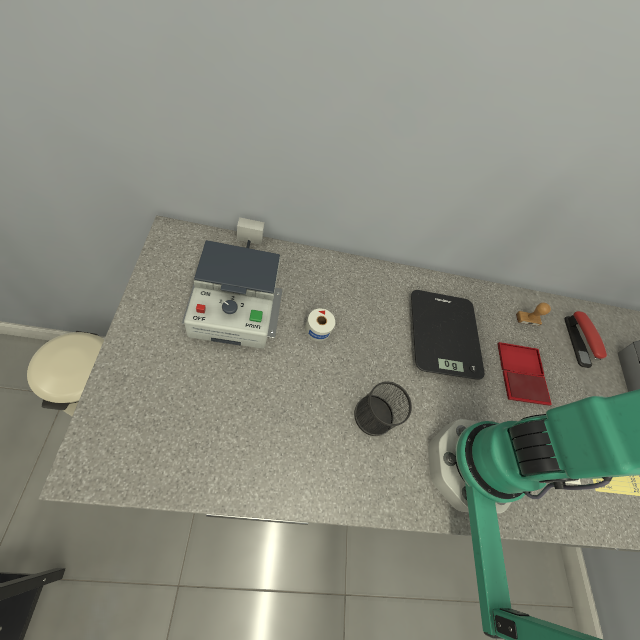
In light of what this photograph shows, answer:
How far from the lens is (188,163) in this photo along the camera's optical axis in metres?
0.737

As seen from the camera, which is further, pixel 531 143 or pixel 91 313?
pixel 91 313

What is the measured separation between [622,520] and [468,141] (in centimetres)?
82.8

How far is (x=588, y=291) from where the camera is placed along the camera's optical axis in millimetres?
1010

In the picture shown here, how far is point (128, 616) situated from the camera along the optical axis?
1.185 m

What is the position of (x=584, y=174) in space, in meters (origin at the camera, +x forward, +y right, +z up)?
(0.694, 0.513, 0.282)

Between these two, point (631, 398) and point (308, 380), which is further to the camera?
point (308, 380)

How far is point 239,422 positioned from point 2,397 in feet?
4.357

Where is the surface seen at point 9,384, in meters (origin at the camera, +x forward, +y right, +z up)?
(1.438, -1.248, -0.259)

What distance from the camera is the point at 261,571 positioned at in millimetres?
1318

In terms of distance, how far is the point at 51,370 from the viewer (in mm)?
1136

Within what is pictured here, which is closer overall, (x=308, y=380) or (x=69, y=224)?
(x=308, y=380)

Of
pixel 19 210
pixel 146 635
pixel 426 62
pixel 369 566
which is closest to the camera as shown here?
pixel 426 62

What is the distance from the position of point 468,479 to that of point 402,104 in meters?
0.653

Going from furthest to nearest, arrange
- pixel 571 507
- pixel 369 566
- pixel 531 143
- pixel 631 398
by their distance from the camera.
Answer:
1. pixel 369 566
2. pixel 571 507
3. pixel 531 143
4. pixel 631 398

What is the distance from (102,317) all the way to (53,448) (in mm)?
536

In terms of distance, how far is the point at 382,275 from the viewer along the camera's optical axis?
3.033 feet

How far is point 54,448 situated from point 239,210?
1233mm

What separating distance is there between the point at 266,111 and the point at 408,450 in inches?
27.25

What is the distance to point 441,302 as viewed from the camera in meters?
0.899

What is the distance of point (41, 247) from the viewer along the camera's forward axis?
39.90 inches

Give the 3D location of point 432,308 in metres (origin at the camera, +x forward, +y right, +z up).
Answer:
(0.884, 0.278, 0.028)

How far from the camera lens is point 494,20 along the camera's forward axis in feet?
1.636
